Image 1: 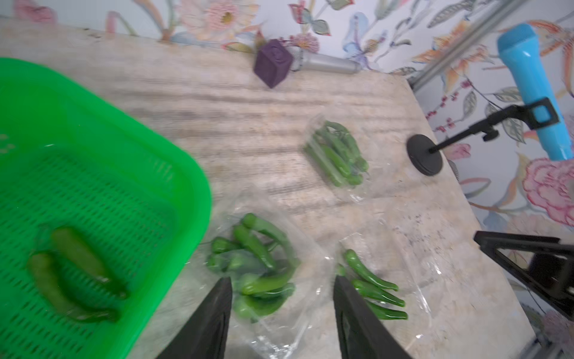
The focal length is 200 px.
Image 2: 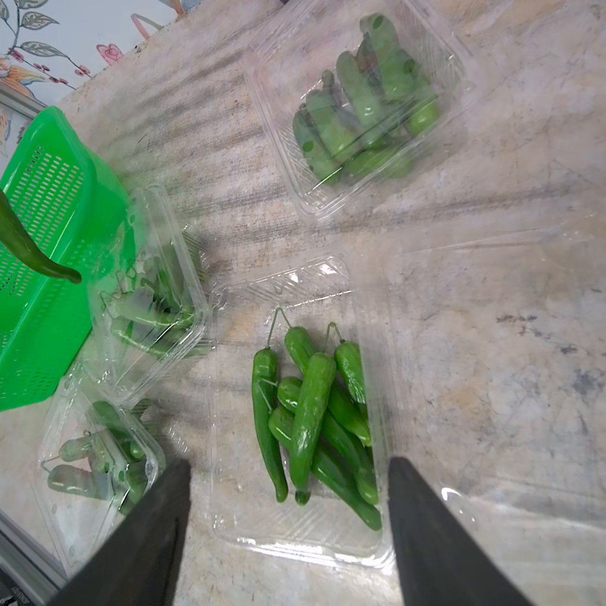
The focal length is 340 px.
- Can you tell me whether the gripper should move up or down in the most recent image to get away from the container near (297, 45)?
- Down
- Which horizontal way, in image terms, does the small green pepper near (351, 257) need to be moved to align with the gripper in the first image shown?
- Left
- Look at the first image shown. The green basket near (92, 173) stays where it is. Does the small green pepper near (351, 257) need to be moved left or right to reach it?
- Left
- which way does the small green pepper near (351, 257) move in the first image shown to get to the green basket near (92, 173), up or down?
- Up
